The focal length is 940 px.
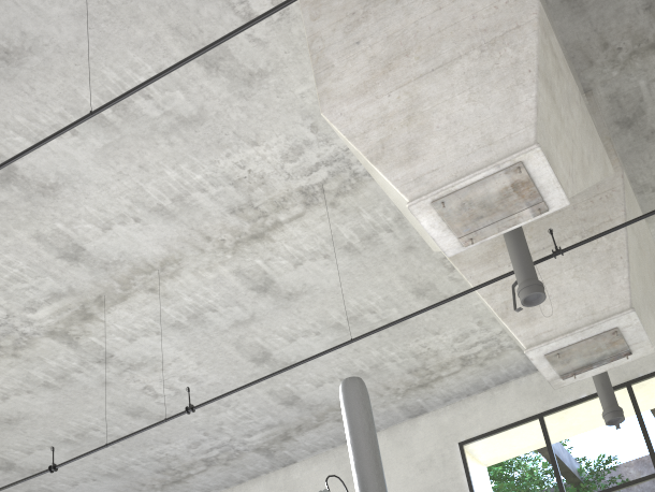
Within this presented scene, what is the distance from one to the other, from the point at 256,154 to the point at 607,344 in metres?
4.26

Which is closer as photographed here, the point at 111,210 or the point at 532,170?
the point at 532,170

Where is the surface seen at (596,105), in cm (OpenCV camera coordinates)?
(291, -150, 1034)

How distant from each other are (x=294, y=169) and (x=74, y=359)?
4.66 metres

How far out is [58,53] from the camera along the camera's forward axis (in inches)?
361

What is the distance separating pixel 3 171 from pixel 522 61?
5.73 metres

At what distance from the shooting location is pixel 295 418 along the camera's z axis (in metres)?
15.6

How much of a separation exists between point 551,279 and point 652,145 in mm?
2866

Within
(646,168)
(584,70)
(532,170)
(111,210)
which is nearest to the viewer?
(532,170)

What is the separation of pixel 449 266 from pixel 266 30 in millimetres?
4716

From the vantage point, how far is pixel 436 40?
778cm

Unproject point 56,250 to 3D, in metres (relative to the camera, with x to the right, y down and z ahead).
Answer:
(-3.19, 0.07, 11.36)

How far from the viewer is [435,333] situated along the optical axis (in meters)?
14.1

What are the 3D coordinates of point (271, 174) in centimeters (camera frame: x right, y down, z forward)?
(-63, -78, 1084)

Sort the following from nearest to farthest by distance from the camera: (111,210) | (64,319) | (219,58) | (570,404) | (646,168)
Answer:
1. (219,58)
2. (111,210)
3. (646,168)
4. (64,319)
5. (570,404)

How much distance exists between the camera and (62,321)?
12491 millimetres

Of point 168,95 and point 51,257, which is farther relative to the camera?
point 51,257

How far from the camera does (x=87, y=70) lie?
368 inches

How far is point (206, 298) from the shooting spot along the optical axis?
493 inches

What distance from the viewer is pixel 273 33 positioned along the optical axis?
932cm

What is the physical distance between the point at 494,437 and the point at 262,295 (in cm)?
1799

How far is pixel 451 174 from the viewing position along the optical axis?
704 centimetres

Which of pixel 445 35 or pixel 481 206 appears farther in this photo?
pixel 445 35
